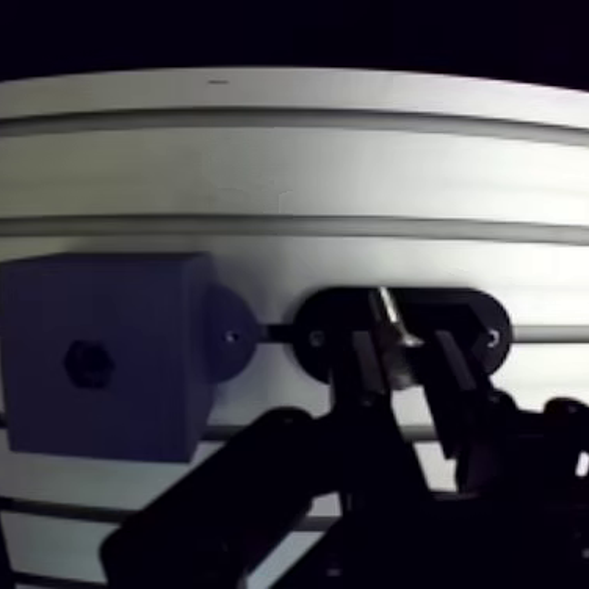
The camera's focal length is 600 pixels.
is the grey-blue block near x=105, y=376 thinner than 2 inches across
no
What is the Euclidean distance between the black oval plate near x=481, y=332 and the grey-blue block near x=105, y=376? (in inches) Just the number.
6.5
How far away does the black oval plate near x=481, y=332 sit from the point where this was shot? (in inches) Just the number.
10.6
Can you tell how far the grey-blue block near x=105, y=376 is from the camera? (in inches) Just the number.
8.3
